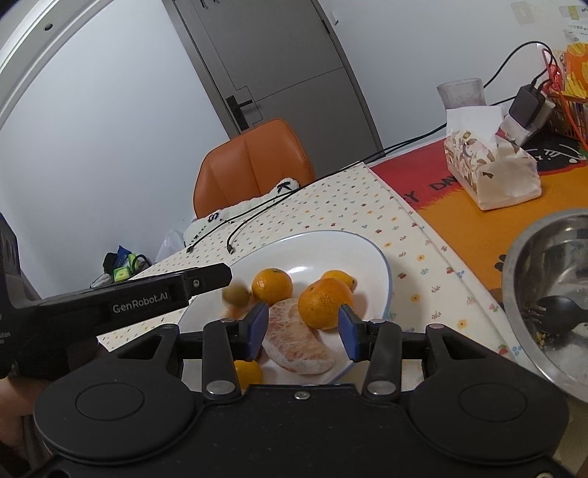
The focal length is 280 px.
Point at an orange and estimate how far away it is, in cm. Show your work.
Position in the image: (321, 299)
Edges: (307, 324), (342, 281)
Span in the image = √((342 - 307)² + (324 - 281)²) = 55 px
Actual span ≈ 4.2 cm
Distance = focal length · actual span / span in the image = 280 · 4.2 / 55 = 21.4 cm
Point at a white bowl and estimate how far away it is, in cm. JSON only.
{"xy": [307, 254], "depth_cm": 28.3}
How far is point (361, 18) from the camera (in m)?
0.957
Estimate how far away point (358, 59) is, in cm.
127.5
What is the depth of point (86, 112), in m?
1.314
